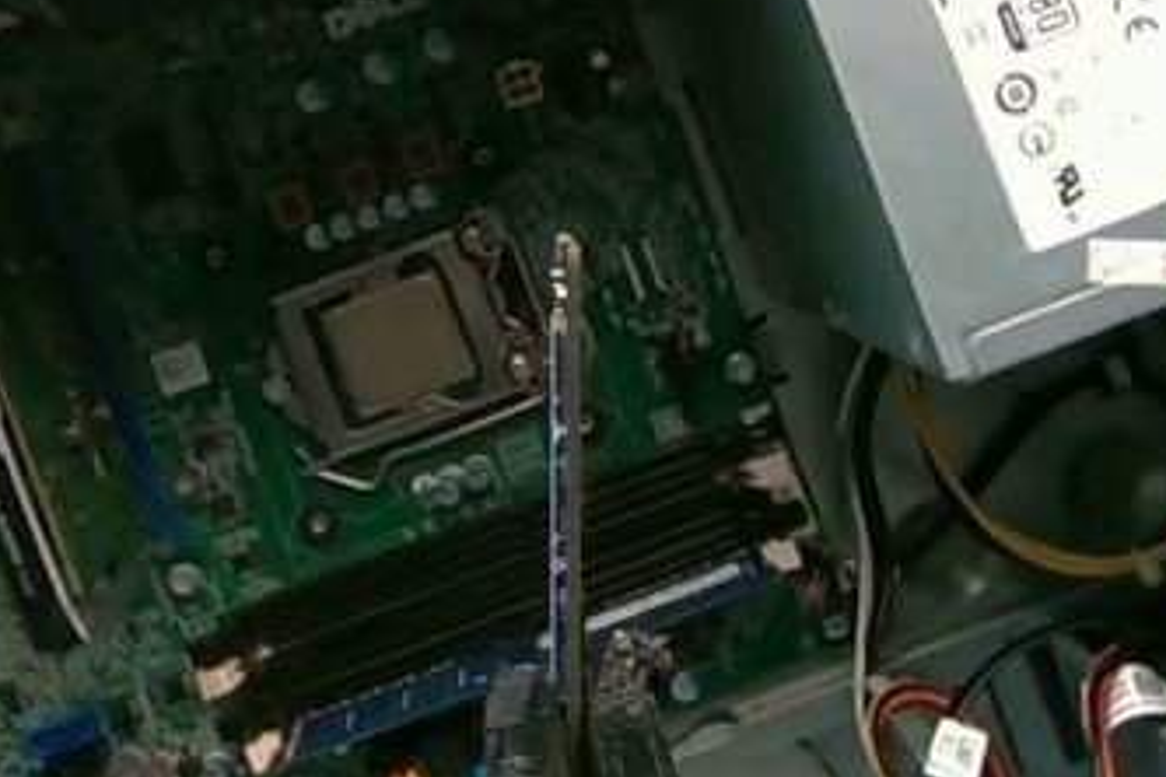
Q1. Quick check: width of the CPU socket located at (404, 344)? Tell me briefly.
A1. 5 cm, roughly.

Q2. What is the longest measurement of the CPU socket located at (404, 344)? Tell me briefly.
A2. 7 cm, roughly.

